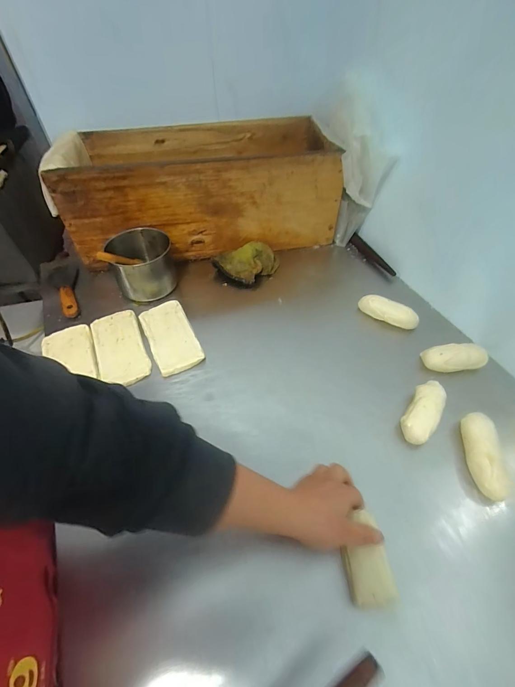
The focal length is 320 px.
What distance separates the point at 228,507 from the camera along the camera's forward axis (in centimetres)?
29.8

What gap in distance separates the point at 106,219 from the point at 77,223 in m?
0.06

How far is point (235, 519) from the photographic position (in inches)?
11.89

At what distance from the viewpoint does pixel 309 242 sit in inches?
34.01

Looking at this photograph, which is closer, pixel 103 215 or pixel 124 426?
pixel 124 426

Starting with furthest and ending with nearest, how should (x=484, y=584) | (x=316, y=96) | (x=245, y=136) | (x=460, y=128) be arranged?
(x=316, y=96) → (x=245, y=136) → (x=460, y=128) → (x=484, y=584)

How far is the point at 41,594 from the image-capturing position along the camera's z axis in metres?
0.35

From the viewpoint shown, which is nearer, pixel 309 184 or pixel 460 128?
pixel 460 128

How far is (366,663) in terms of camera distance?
257 millimetres

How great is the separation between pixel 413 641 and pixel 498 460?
257 millimetres

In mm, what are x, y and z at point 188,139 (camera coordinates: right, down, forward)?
(-175, -519, 825)

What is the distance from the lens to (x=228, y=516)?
0.30 metres

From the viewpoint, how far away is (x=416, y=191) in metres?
0.71

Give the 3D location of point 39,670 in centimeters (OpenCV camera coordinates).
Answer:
(-20.9, 31.5, 31.2)

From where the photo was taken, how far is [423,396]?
53.2 cm

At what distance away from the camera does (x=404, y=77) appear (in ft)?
1.98

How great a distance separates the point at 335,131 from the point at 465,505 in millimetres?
744

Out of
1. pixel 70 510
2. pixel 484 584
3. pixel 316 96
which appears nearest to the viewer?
pixel 70 510

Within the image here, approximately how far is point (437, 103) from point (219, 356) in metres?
0.64

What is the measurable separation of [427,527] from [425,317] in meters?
0.43

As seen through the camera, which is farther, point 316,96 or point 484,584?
point 316,96

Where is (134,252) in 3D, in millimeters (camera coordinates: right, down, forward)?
(-299, -220, 787)

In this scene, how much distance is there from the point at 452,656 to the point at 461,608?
50 millimetres
